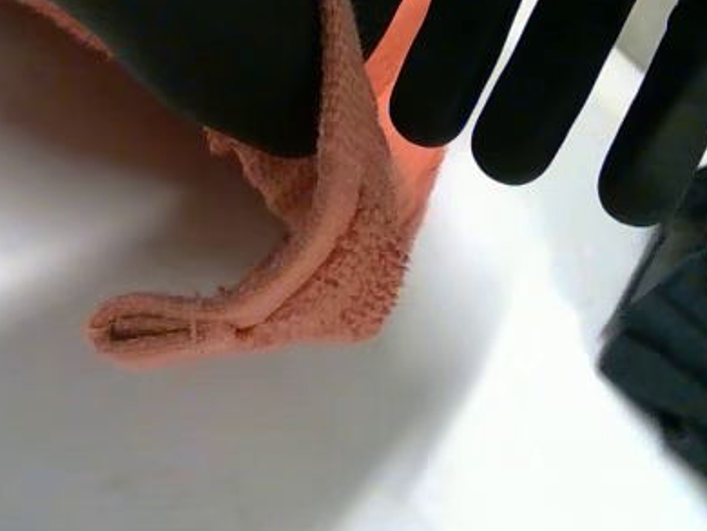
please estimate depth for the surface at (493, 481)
about 8.0 in

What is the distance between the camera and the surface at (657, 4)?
about 23.0 in

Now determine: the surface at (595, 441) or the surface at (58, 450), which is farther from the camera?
the surface at (595, 441)

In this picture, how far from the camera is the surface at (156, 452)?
about 6.2 in

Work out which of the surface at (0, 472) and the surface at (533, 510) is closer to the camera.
the surface at (0, 472)

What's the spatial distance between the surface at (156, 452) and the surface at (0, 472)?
about 1.2 in

